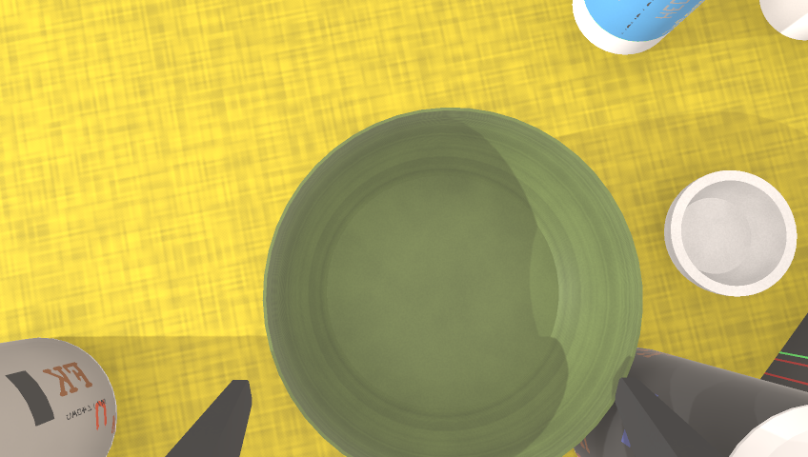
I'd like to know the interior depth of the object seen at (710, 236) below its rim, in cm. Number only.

1.6

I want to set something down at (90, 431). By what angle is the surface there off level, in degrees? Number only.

90

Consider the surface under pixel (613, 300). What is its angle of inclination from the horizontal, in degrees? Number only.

76

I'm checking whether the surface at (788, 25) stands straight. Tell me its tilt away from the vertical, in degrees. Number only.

3

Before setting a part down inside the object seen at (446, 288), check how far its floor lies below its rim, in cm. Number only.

4.7

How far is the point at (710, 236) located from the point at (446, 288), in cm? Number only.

12.9

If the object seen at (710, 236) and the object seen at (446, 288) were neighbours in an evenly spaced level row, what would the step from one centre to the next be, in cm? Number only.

13.2

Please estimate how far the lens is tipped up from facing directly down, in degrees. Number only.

6

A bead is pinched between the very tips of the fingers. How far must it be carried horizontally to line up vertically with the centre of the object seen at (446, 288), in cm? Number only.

2.9

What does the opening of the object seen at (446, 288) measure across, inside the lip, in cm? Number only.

14.2

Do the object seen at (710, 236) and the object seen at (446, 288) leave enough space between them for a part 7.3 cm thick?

no

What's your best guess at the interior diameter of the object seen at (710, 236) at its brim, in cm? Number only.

4.8

